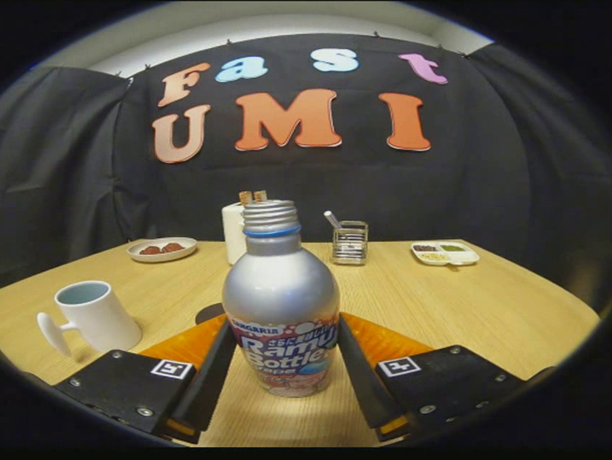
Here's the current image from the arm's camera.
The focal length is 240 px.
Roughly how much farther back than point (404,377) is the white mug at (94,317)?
roughly 64 millimeters
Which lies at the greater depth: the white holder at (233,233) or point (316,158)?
point (316,158)
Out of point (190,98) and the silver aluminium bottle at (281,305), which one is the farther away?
point (190,98)
